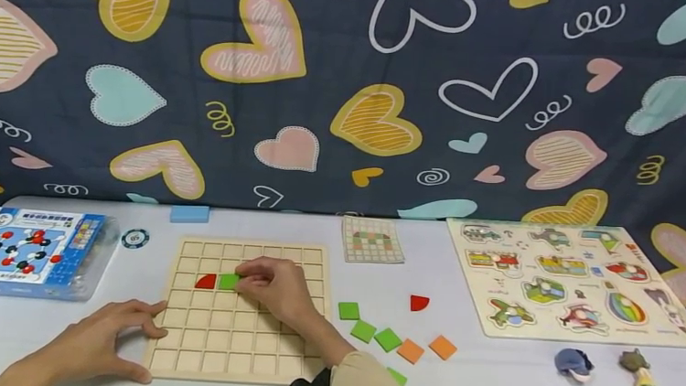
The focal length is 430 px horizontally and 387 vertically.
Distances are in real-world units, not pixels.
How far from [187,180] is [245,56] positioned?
0.787 feet

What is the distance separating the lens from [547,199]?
28.48 inches

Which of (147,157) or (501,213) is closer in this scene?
(147,157)

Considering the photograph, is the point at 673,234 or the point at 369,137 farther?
the point at 673,234

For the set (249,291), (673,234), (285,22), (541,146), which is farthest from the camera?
(673,234)

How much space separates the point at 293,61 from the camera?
0.497 metres

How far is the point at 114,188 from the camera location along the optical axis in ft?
2.065

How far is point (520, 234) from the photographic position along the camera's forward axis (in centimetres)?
74.1

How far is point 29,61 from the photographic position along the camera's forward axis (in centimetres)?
44.8

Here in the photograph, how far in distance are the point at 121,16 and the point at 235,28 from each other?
126mm

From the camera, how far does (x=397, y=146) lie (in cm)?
60.6

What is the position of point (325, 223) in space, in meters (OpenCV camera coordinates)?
(-0.029, 0.053, 0.690)

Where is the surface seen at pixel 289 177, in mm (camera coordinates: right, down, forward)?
(-81, -26, 641)

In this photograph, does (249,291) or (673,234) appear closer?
(249,291)

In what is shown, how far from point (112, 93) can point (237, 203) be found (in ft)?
0.849

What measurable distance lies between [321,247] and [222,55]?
13.14 inches

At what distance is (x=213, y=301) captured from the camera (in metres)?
0.554

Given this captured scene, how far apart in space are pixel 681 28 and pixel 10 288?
2.750 feet

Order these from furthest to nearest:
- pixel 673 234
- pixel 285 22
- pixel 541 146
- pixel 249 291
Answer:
1. pixel 673 234
2. pixel 541 146
3. pixel 249 291
4. pixel 285 22

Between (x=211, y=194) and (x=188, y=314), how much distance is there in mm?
208

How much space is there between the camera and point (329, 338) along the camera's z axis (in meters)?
0.471

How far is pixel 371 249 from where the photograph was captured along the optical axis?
0.672 meters

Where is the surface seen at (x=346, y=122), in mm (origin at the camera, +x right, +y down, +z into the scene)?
(4, -102, 565)
